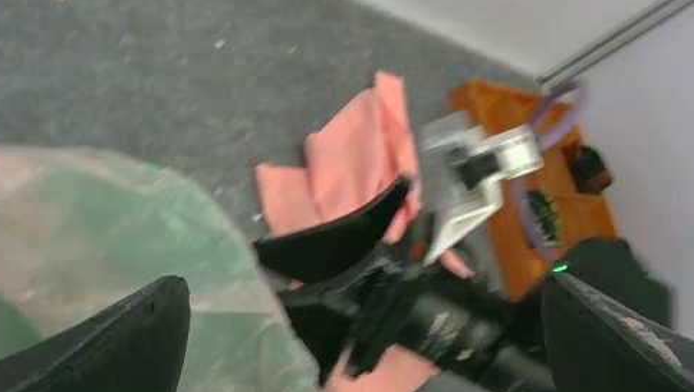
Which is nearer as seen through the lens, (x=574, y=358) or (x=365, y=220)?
(x=574, y=358)

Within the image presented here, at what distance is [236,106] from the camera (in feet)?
2.18

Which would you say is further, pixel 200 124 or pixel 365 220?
pixel 200 124

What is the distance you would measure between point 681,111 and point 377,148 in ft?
1.73

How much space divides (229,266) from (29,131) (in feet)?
1.04

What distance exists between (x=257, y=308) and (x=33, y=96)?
0.35 meters

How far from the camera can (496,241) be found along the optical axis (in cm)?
82.5

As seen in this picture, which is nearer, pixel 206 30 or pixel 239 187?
pixel 239 187

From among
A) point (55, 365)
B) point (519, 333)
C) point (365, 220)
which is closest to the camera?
point (55, 365)

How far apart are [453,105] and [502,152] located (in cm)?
59.3

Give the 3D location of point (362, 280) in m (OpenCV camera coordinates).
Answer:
(0.008, 0.042, 0.307)

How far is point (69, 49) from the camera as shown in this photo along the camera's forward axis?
1.890 ft

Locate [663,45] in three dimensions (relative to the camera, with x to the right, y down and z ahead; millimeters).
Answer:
(506, -241, 973)

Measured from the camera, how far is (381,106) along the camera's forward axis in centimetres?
78.2

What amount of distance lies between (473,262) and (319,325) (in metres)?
0.50

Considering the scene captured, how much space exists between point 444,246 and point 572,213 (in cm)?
63.5

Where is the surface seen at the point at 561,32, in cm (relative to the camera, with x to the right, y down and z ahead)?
(35.8, -27.3, 102.4)

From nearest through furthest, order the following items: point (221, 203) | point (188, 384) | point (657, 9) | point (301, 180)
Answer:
point (188, 384)
point (221, 203)
point (301, 180)
point (657, 9)

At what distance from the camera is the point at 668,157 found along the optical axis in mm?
937

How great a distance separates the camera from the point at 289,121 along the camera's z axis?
702 mm

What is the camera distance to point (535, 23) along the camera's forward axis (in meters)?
1.00

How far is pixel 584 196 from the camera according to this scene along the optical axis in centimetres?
92.7

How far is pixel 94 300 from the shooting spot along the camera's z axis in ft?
1.00
